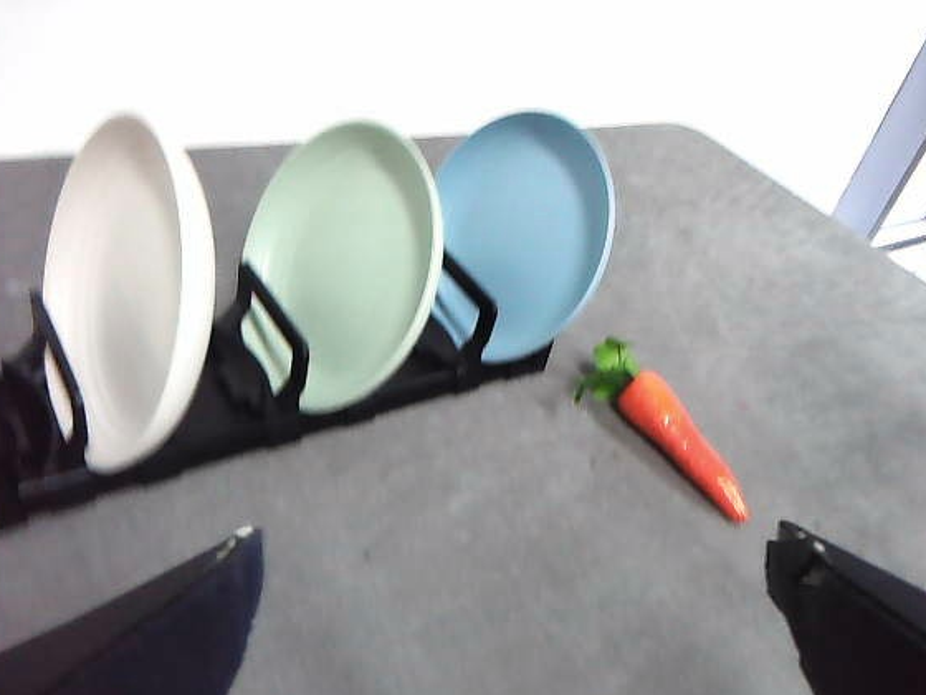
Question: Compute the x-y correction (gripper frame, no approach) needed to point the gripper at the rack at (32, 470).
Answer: 281 millimeters left and 120 millimeters down

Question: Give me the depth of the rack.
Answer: 433 millimeters

